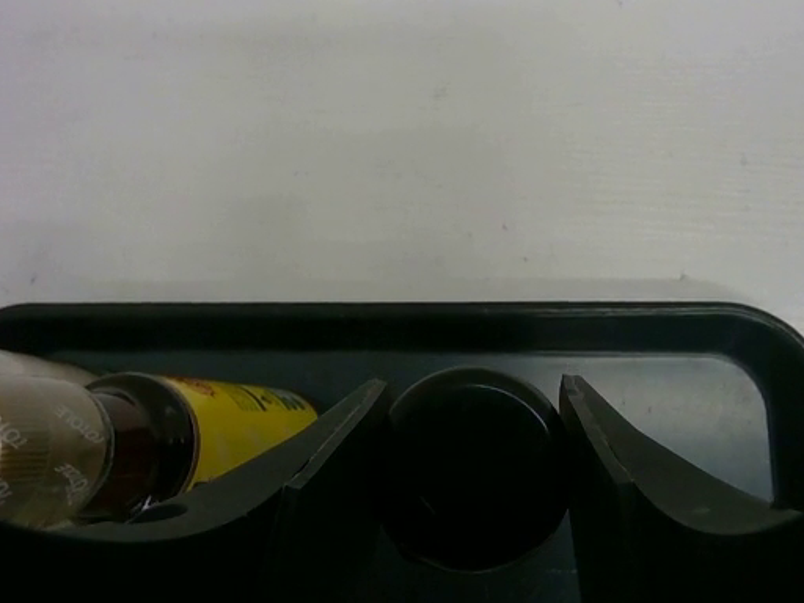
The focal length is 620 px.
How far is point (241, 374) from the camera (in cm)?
25.2
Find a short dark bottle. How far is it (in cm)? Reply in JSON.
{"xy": [470, 465], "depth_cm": 12.9}
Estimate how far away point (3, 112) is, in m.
0.285
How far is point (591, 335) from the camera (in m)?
0.237
